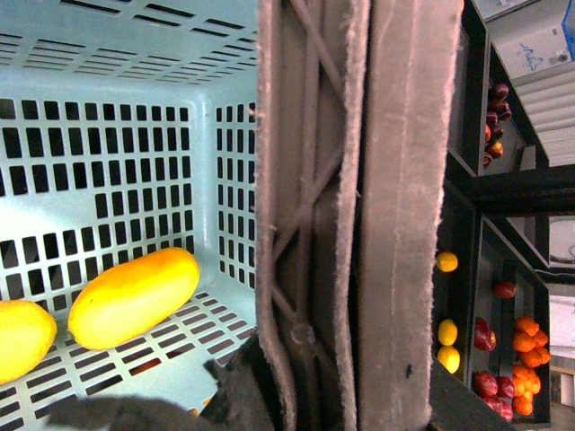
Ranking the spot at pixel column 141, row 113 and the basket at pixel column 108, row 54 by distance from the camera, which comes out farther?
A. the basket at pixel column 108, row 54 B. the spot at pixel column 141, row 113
B. the spot at pixel column 141, row 113
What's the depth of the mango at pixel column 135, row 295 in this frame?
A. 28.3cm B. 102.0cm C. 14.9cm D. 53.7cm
A. 28.3cm
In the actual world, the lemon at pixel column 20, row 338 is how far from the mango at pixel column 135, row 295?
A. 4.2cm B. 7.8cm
B. 7.8cm
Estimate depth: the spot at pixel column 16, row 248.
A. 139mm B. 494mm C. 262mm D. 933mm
C. 262mm
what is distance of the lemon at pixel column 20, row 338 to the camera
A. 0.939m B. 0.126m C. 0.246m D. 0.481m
C. 0.246m
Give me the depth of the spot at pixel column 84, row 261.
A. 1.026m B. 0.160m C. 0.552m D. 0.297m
D. 0.297m
